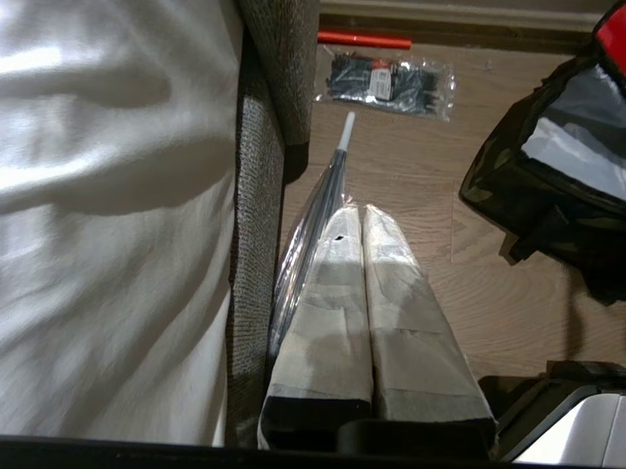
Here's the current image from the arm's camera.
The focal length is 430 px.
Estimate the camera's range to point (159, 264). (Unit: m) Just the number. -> 0.196
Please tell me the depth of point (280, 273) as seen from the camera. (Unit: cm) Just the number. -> 65.3
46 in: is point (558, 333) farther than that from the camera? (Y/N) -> N
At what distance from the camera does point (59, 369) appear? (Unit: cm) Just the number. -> 13.8
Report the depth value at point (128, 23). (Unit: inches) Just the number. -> 6.6
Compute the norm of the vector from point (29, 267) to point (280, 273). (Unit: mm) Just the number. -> 528
